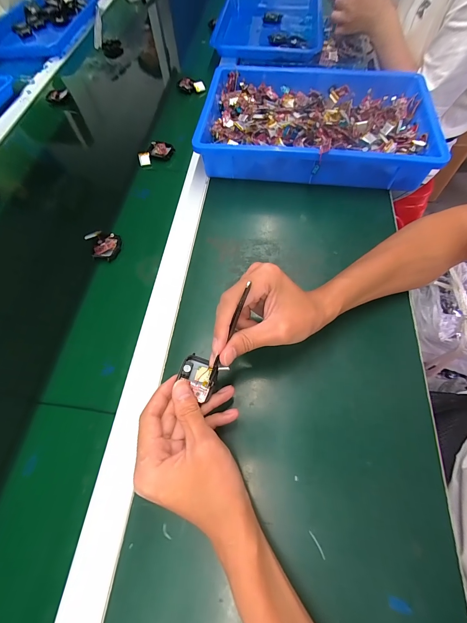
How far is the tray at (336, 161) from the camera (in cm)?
47.3
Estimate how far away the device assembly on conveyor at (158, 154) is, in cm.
50.3
